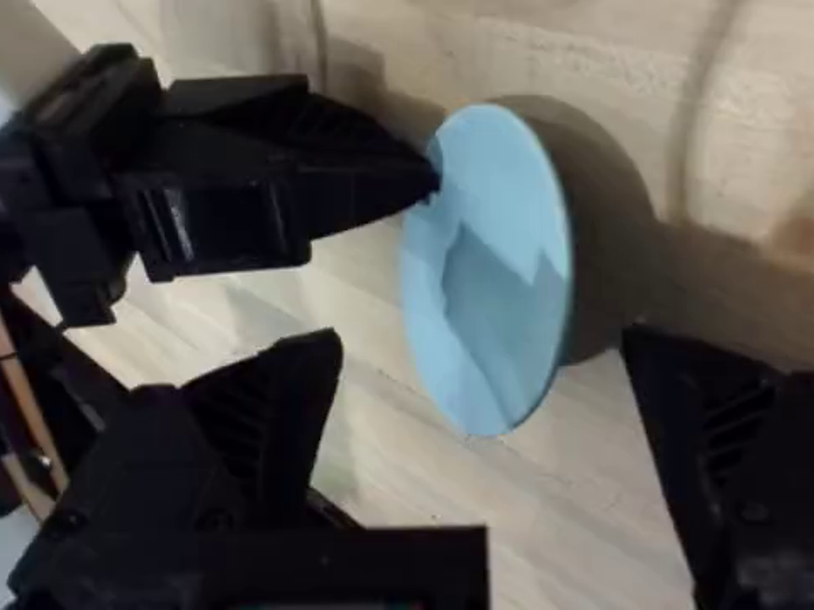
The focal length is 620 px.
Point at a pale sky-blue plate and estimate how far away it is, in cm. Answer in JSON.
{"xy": [487, 239], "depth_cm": 21.2}
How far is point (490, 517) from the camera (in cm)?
32.5
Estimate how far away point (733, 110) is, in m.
0.172
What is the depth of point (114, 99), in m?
0.192
